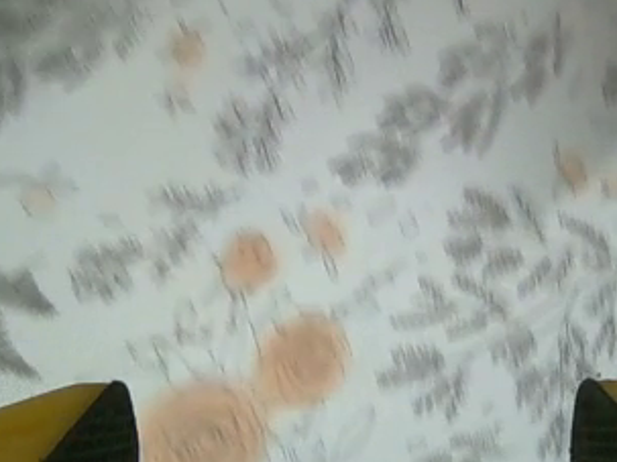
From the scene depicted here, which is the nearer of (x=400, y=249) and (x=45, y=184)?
(x=45, y=184)

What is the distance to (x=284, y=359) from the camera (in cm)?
26.4

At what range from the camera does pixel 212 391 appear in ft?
0.846

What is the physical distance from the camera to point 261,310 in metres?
0.260

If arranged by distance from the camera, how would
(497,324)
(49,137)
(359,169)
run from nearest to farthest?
(49,137), (359,169), (497,324)

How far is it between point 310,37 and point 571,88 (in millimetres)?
103

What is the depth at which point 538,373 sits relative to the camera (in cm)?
29.5

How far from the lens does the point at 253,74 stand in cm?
25.2

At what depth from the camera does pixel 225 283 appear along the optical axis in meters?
0.256

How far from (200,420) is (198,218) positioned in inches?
2.47

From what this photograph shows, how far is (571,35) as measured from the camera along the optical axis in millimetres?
286

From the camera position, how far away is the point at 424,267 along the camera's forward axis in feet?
0.908

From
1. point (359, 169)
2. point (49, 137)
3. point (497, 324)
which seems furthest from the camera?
point (497, 324)

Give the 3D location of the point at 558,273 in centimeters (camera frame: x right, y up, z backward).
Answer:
(9.3, -1.6, -29.4)

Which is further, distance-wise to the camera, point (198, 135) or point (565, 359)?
point (565, 359)

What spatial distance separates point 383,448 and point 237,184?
0.103 m

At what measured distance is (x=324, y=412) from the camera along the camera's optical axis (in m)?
0.270

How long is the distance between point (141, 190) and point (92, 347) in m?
0.049

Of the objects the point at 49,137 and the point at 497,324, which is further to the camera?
the point at 497,324

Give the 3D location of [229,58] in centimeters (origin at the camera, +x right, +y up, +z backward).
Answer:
(-2.5, 5.5, -24.9)

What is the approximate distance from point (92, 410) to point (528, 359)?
232 millimetres

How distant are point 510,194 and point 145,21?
0.140 m

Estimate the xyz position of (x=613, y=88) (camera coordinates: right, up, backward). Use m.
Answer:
(0.117, 0.054, -0.294)
